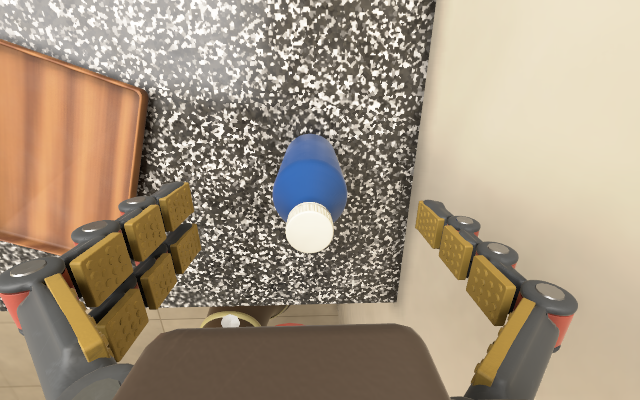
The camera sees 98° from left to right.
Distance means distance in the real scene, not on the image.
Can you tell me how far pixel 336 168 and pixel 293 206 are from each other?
5.6 cm

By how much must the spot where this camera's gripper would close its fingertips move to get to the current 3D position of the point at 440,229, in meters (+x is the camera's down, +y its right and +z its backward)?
(0.006, 0.070, 0.024)

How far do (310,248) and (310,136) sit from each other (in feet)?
0.592

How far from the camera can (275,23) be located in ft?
1.011

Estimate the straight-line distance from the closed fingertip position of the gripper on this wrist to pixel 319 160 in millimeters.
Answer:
77

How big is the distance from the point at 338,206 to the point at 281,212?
0.155 ft

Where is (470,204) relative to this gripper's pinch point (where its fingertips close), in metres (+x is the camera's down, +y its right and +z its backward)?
(-0.005, 0.139, -0.075)

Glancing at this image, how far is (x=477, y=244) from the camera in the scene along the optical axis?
12.1cm

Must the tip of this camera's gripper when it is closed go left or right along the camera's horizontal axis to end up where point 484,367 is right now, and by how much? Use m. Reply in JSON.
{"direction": "right", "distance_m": 0.047}

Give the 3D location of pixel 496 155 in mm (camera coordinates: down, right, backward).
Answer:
(-33, 132, -208)

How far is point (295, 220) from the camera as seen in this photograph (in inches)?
7.05

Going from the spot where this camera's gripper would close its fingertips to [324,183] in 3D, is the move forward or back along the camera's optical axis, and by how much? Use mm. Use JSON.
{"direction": "forward", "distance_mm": 48}

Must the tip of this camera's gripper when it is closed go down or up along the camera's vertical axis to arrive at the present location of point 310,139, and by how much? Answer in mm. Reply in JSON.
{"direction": "up", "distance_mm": 77}

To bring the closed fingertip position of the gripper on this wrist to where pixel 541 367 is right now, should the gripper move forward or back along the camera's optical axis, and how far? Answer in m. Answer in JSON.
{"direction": "back", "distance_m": 0.095}

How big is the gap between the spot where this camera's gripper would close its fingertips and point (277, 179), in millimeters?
75

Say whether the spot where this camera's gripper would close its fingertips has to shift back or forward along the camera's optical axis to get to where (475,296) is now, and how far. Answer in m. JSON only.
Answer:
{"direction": "back", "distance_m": 0.058}

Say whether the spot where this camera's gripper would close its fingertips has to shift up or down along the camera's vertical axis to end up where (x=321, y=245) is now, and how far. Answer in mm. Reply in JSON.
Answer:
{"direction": "down", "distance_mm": 21}

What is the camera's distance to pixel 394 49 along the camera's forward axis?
32.1 centimetres

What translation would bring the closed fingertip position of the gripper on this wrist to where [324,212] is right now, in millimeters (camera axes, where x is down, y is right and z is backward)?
(-1, 11, -16)

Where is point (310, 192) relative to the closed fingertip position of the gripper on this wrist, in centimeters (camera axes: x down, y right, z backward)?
(-1.5, 0.1, -3.9)
